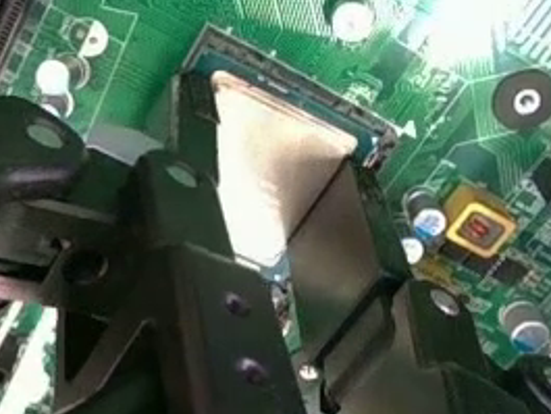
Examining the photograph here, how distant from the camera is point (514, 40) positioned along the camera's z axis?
5.99 inches

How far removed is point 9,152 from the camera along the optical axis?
10.0cm

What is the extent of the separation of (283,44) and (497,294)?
73 mm

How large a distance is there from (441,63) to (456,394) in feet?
0.240

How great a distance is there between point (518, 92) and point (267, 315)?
8.7 centimetres

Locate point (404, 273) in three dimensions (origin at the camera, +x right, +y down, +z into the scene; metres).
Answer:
(0.019, 0.010, 0.127)

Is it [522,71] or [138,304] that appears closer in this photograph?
[138,304]

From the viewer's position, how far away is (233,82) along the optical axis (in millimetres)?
149

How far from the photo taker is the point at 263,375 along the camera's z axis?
0.270 ft

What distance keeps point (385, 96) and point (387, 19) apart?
0.015 meters

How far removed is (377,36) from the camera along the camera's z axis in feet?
0.495

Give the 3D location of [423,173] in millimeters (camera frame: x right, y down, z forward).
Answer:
(29, -7, 165)

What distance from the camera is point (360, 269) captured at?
0.428 feet

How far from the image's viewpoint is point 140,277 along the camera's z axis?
0.096 meters

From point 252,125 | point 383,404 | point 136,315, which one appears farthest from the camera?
point 252,125

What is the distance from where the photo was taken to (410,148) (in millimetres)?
162

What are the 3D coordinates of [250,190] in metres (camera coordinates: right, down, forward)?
(-0.005, -0.003, 0.157)

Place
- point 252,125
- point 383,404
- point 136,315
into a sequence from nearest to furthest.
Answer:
1. point 136,315
2. point 383,404
3. point 252,125

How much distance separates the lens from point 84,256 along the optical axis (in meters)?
0.108

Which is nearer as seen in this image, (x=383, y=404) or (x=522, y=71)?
(x=383, y=404)

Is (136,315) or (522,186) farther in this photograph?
(522,186)

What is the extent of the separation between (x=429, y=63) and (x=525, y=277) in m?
0.054

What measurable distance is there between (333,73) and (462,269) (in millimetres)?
52
